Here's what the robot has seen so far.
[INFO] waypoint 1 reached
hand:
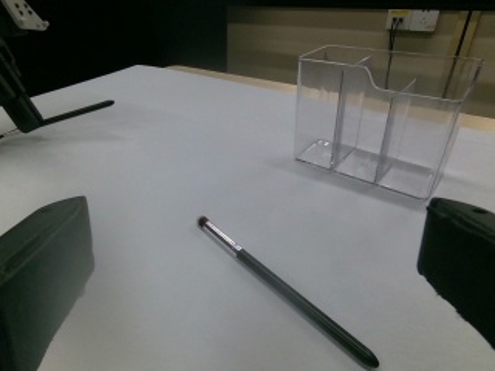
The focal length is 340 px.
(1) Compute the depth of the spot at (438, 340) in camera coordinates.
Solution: About 0.183 metres
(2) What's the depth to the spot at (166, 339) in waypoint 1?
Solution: About 0.184 metres
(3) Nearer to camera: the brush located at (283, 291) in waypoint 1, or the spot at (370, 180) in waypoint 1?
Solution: The brush located at (283, 291) in waypoint 1
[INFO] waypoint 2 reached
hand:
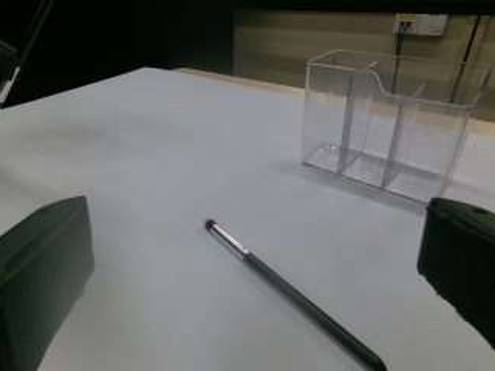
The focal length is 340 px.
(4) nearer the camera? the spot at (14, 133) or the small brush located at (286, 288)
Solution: The small brush located at (286, 288)
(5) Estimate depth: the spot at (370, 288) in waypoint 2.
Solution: About 0.216 metres
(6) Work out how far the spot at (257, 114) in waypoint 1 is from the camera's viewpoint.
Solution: About 0.449 metres
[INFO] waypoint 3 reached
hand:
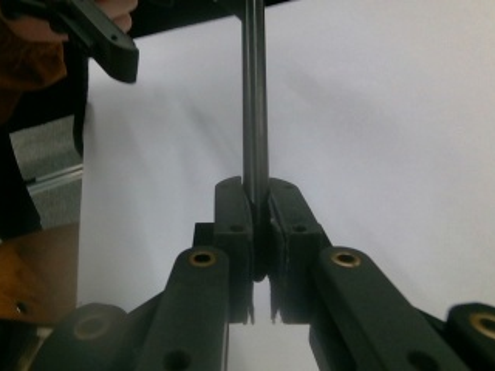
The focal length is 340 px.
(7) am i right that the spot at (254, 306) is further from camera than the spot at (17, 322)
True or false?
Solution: False
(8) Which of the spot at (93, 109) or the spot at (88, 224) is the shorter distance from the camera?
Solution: The spot at (88, 224)
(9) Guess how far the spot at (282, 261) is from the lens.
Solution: About 0.079 metres
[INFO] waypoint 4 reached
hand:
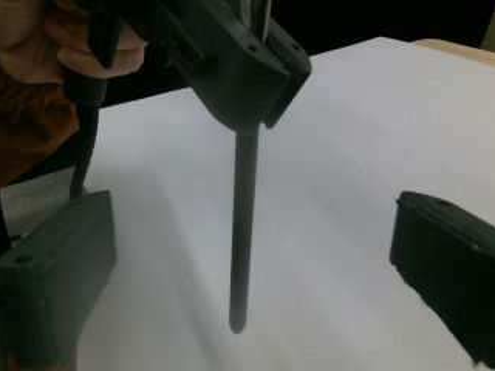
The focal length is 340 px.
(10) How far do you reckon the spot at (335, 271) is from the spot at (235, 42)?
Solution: About 0.168 metres
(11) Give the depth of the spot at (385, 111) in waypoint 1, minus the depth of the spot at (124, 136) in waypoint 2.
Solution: -0.145 metres
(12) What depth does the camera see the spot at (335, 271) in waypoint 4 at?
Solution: About 0.217 metres
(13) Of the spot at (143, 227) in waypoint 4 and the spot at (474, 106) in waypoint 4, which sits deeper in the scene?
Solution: The spot at (474, 106) in waypoint 4
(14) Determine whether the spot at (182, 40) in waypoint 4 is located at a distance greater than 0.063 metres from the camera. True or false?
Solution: True
